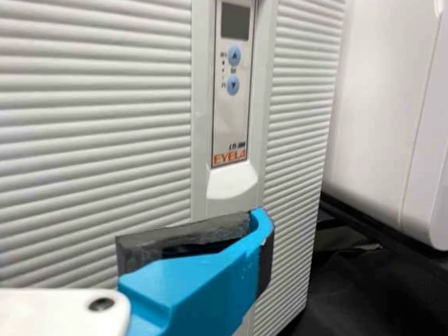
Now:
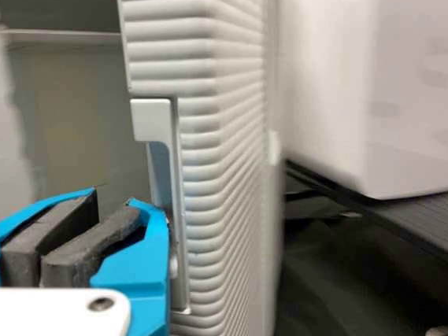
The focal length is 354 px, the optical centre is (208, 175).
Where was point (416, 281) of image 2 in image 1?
out of view
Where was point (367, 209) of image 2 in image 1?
[428, 261]
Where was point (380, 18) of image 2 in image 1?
out of view
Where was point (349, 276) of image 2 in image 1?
[387, 328]
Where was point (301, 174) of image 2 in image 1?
[333, 208]
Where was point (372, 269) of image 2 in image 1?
[409, 318]
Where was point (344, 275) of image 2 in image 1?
[380, 326]
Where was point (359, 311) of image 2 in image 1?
out of view
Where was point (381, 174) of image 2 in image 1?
out of view
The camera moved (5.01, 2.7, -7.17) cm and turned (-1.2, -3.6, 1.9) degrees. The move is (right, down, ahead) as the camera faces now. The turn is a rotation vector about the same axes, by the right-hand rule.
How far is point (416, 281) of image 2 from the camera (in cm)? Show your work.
Match in image 1: out of view, so can't triangulate
Depth ~ 46.0 cm
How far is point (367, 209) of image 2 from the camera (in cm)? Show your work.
Match in image 1: (428, 261)
Lens distortion: small
Without the rotation = (428, 261) rotated by (1.2, 3.6, -1.9) degrees = (462, 249)
Shift in x = 462 - 367 = 95 px
Pixels from centre = 462 - 208 = 254 px
Depth = (focal length * move right - pixels from centre * move ahead) / shift = (354 * 5.01 - 254 * (-7.17)) / 95 = (1773.54 - (-1821.18)) / 95 = 3594.72 / 95 = 37.8 cm
